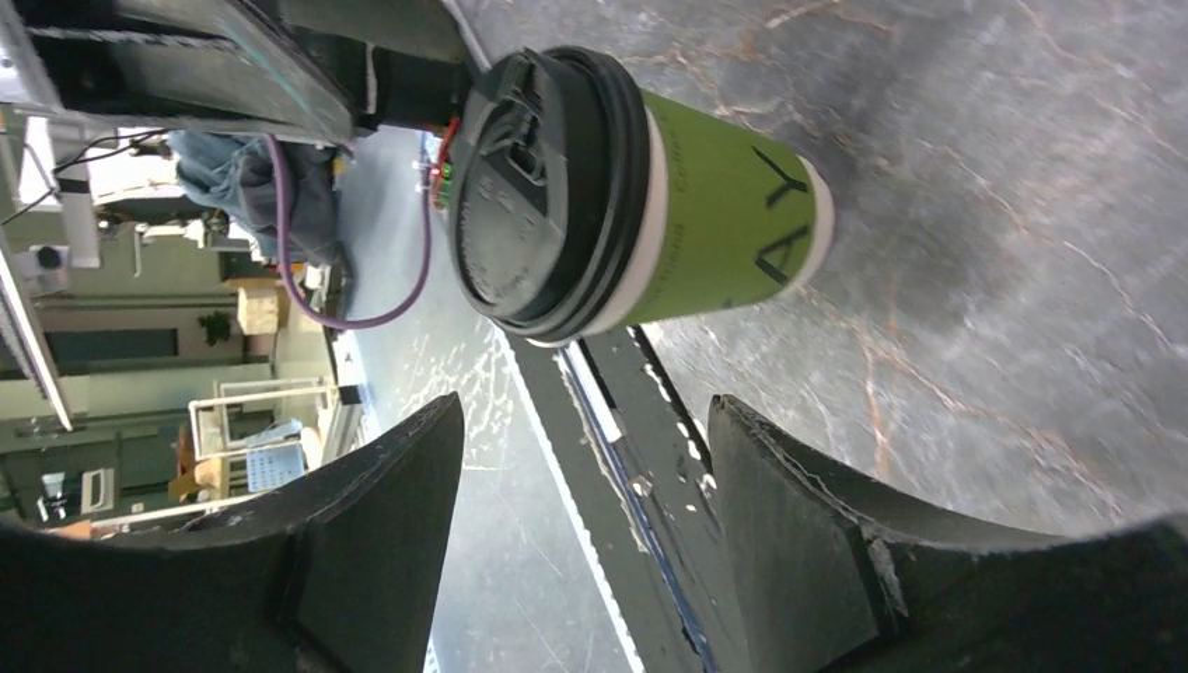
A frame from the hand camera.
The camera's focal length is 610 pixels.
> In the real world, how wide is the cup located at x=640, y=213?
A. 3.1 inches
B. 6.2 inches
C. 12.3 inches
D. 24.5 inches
A
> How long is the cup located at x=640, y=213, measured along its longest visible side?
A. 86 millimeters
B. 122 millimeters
B
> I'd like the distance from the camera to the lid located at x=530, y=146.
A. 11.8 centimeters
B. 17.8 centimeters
B
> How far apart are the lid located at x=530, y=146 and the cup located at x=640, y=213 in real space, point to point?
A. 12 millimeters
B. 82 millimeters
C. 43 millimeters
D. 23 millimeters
C
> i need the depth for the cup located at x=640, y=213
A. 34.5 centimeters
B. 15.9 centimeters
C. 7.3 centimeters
B
